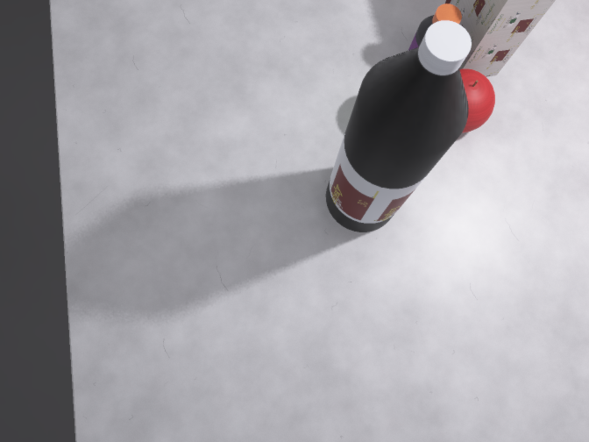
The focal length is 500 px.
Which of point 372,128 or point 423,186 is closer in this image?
point 372,128

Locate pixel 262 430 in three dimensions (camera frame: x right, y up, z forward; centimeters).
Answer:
(-3.3, -22.2, 53.5)

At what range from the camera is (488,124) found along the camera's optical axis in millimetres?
650

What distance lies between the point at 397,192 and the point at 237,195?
0.713ft

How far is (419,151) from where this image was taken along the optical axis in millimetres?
375

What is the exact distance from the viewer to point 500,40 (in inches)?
23.16

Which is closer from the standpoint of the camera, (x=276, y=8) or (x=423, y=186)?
(x=423, y=186)

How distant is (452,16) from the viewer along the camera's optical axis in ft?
1.845

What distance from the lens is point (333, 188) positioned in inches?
21.57

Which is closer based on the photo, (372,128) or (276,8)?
(372,128)

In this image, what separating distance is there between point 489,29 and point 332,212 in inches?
10.78

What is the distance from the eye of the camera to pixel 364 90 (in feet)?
1.259

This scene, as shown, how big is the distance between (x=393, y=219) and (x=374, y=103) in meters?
0.258

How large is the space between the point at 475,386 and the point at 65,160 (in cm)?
54.2

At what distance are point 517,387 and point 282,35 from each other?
0.523 meters

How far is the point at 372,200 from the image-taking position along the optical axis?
48.9cm

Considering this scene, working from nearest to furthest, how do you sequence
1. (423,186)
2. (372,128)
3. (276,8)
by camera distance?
(372,128) → (423,186) → (276,8)

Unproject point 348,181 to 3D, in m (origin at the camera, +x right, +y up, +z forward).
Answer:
(0.053, 0.039, 0.485)

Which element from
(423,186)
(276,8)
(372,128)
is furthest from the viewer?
(276,8)

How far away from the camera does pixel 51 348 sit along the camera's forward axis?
112.5 centimetres

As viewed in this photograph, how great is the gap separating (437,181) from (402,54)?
0.293 metres

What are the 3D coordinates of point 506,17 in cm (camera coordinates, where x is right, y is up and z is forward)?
(23.3, 22.4, 54.4)

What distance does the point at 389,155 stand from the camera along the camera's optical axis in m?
0.390
